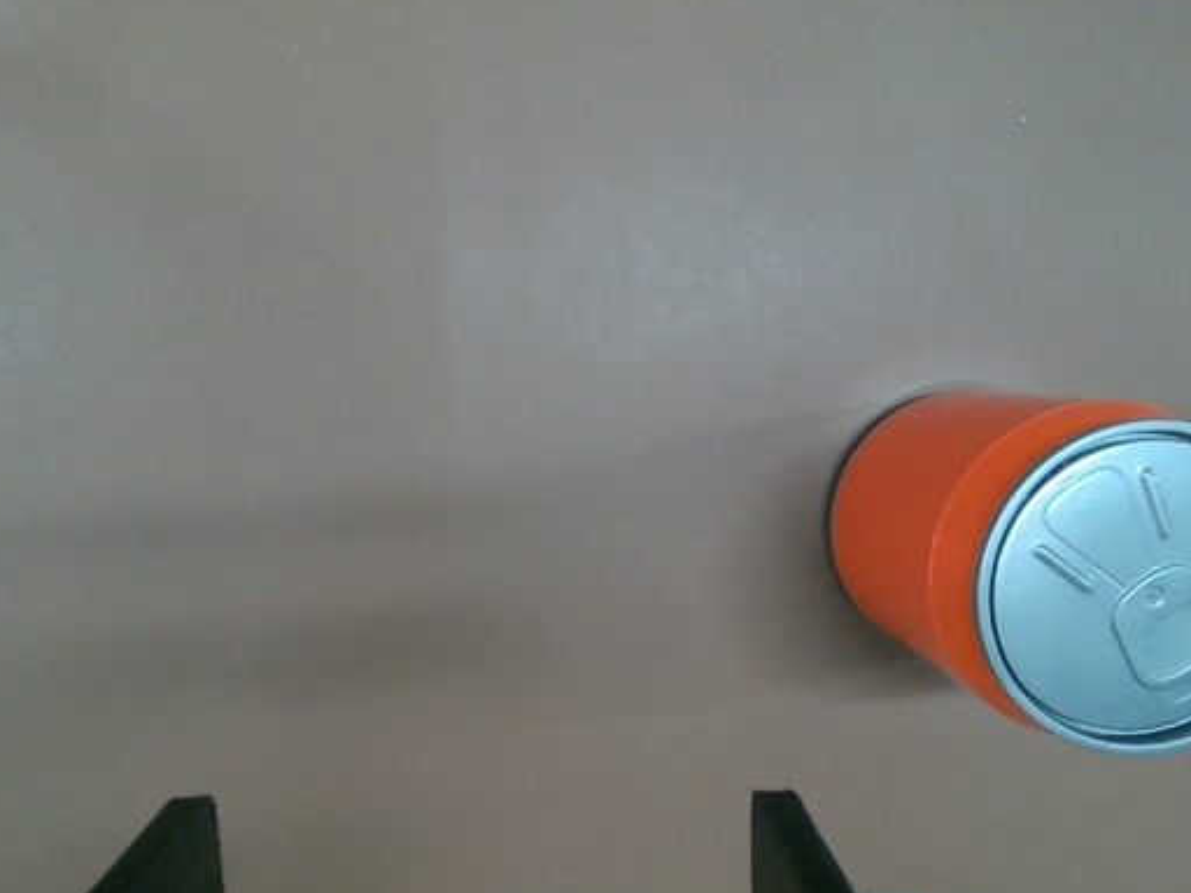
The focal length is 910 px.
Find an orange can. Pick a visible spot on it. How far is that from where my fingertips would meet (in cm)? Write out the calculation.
Where the fingertips would meet: pixel (487, 805), depth: about 16.4 cm
Orange can: pixel (1070, 553), depth: about 43.1 cm
Ahead = object depth - fingertip depth = 43.1 - 16.4 = 26.7 cm
Right of the fingertips: about 26.3 cm
Down from the fingertips: about -2.3 cm
Distance = sqrt(ahead^2 + right^2 + down^2) = sqrt(26.7^2 + 26.3^2 + (-2.3)^2) = 37.5 cm
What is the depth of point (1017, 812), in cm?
66.2
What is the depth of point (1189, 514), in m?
0.43
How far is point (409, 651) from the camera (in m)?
0.65
